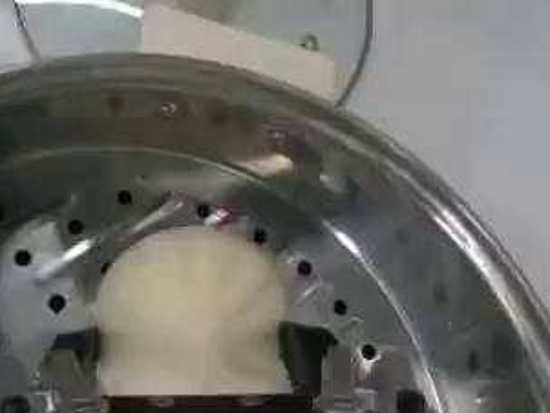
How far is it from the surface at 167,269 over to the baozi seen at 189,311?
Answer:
Best guess: 17 mm.
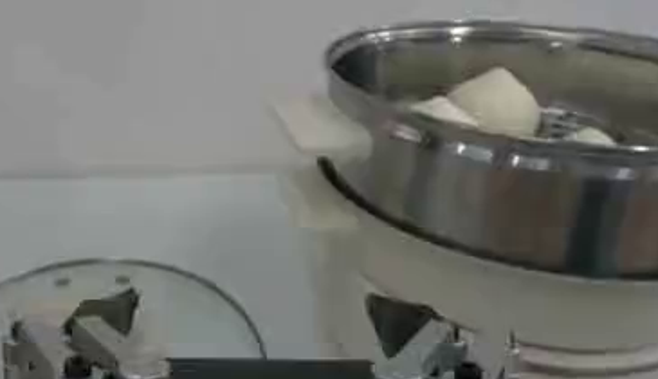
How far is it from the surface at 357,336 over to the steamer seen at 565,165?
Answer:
Best guess: 208 mm.
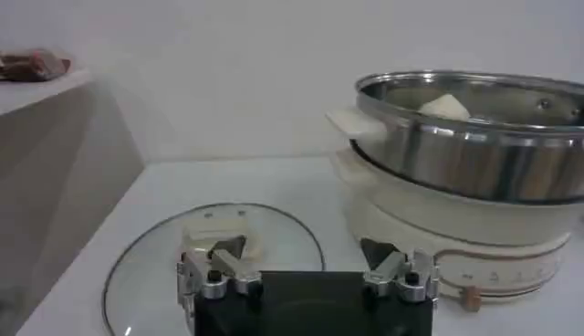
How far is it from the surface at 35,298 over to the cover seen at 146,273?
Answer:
Best guess: 794 mm.
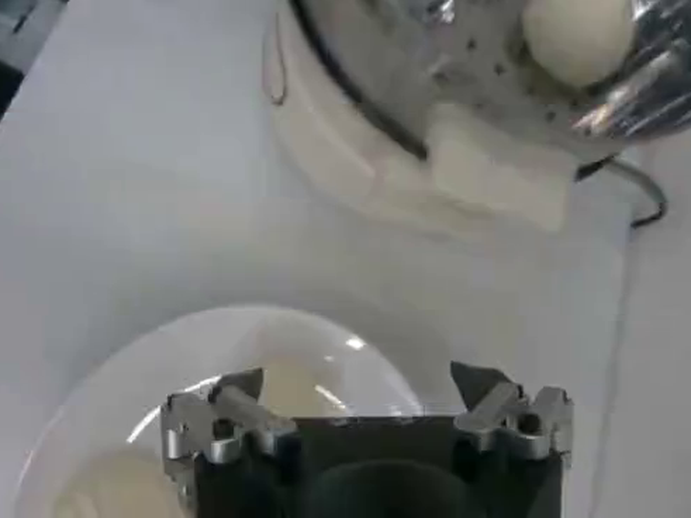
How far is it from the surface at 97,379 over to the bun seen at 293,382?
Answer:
Best guess: 140 mm.
